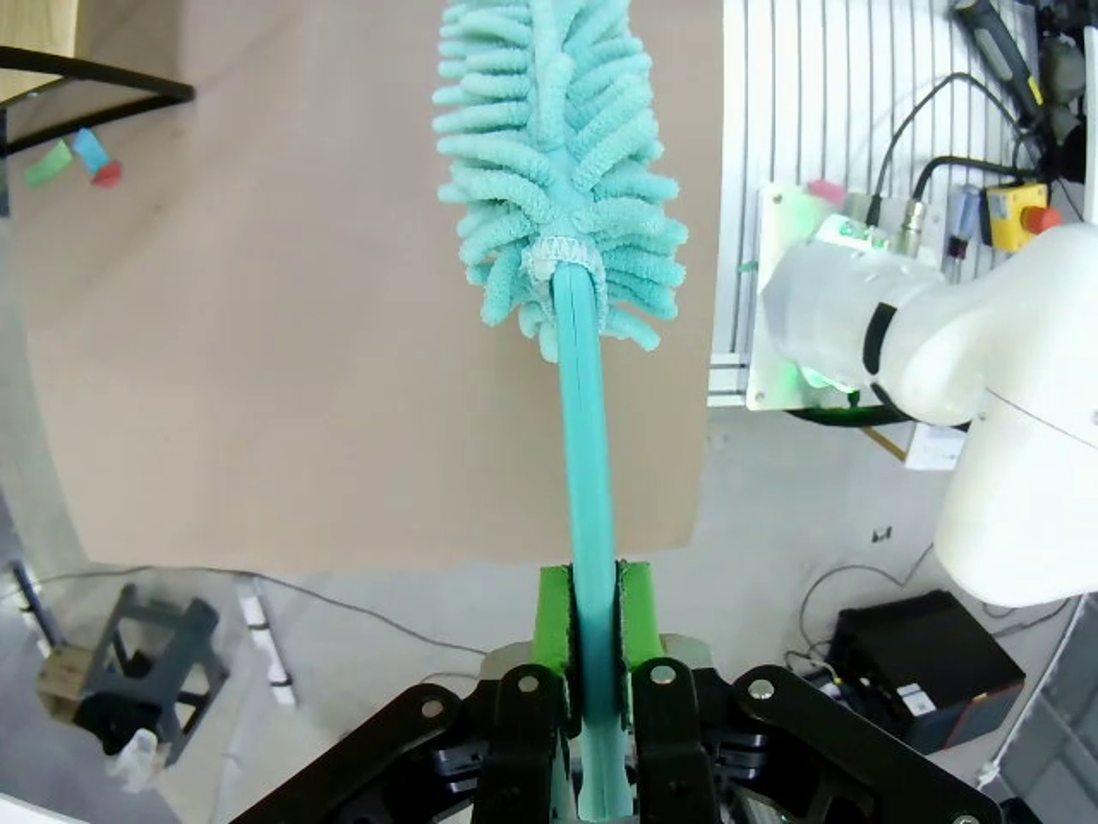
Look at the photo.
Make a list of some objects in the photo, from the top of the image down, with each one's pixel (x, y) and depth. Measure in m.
1. black box: [923, 670], 1.479 m
2. gray plastic stool: [124, 692], 1.191 m

